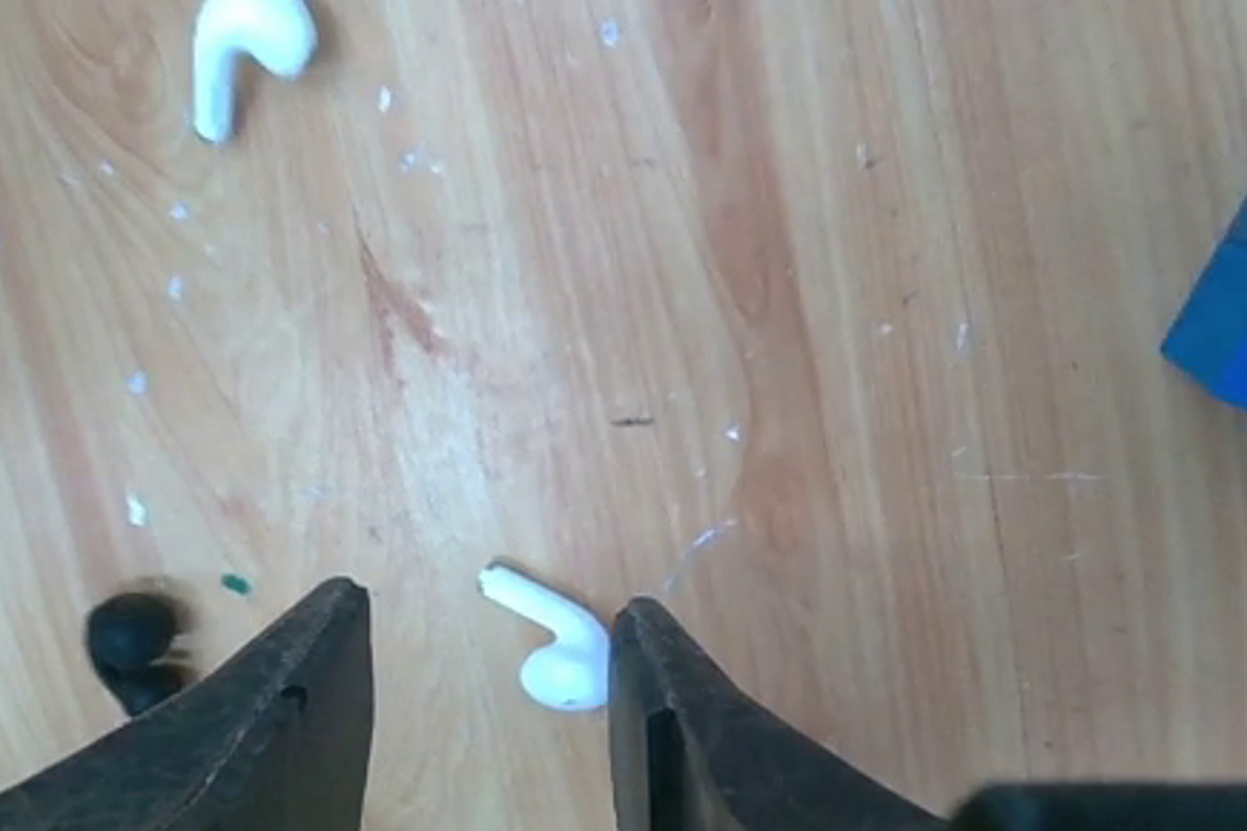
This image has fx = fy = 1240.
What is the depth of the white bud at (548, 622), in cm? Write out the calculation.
Physical size ≈ 2.7 cm
Edge pixels: (528, 574), (587, 711)
Apparent size = √((587 − 528)² + (711 − 574)²) = 149 px
Distance = focal length × physical size ÷ apparent size = 1240 × 2.7 ÷ 149 = 22.5 cm
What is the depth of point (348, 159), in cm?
21.5
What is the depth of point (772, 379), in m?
0.208
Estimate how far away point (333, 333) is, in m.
0.225
